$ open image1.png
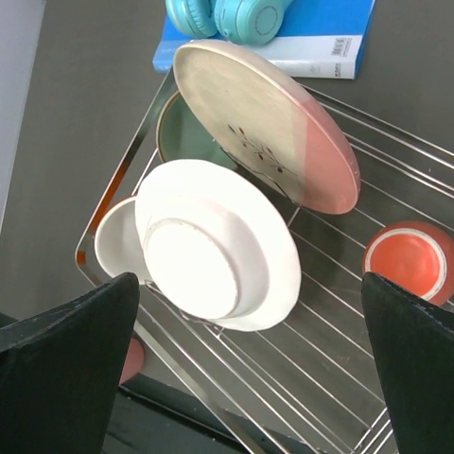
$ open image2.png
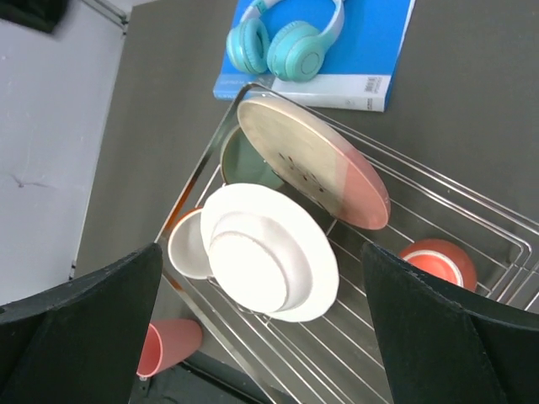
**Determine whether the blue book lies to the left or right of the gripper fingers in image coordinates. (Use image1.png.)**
Right.

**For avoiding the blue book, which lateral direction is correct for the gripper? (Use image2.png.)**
Left.

